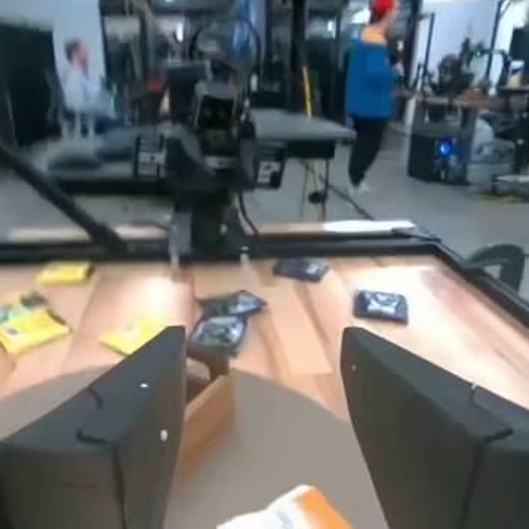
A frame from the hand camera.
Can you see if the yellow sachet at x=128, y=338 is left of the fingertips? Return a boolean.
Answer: True
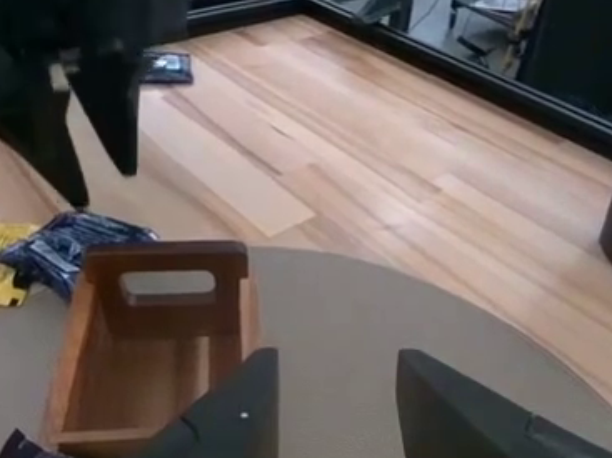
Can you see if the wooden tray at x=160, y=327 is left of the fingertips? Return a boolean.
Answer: True
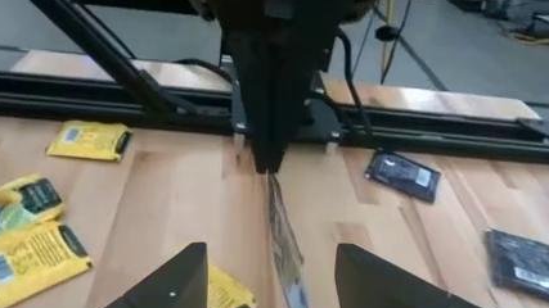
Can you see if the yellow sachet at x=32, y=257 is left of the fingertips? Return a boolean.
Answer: True
